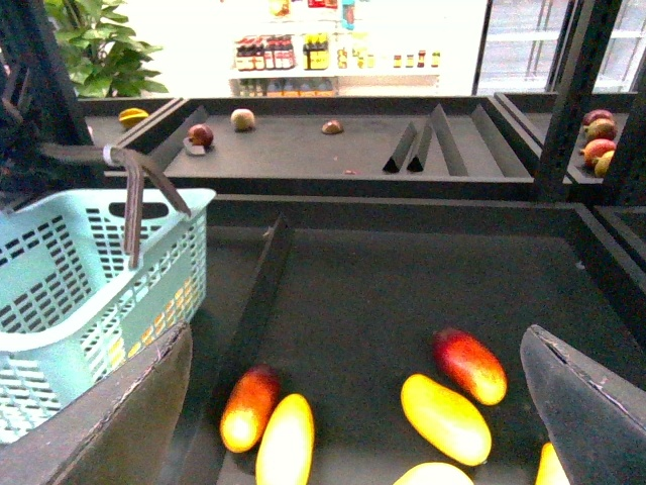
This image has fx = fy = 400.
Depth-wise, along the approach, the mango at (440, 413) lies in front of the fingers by 9 in.
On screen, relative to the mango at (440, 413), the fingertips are higher.
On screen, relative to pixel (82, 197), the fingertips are lower.
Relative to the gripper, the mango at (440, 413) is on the right.
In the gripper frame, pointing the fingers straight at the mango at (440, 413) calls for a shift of 5 in right and 13 in down.
